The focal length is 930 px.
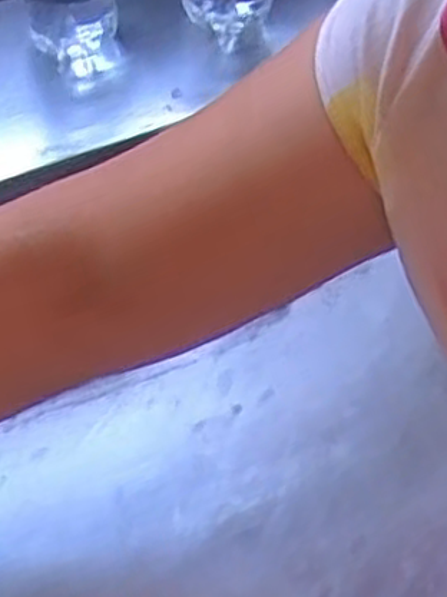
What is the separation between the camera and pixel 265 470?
0.512m

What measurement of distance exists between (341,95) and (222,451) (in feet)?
0.882

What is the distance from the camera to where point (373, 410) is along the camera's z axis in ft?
1.758

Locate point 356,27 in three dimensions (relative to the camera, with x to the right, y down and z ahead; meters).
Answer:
(0.042, -0.086, 0.290)

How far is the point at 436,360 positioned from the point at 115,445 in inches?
7.58

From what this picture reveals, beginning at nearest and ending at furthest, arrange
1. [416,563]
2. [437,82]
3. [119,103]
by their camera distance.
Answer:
[437,82]
[416,563]
[119,103]

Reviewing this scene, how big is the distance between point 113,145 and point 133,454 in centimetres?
19.5

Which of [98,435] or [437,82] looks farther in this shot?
[98,435]

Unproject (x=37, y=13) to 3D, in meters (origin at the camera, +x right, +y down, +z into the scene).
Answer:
(-0.124, -0.189, 0.602)

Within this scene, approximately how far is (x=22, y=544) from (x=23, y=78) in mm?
313

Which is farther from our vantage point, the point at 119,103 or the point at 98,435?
the point at 119,103

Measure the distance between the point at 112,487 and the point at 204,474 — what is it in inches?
1.91

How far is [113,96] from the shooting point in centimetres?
61.2

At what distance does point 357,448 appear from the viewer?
1.708 ft

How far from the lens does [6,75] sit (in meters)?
0.627

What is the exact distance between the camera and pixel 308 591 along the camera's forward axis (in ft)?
1.552

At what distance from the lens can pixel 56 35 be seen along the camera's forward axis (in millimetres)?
619

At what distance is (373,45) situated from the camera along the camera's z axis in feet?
0.922

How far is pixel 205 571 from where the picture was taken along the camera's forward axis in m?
0.475

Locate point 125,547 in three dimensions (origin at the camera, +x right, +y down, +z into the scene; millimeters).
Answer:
(-49, 123, 481)

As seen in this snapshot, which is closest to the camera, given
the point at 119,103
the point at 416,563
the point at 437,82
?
the point at 437,82
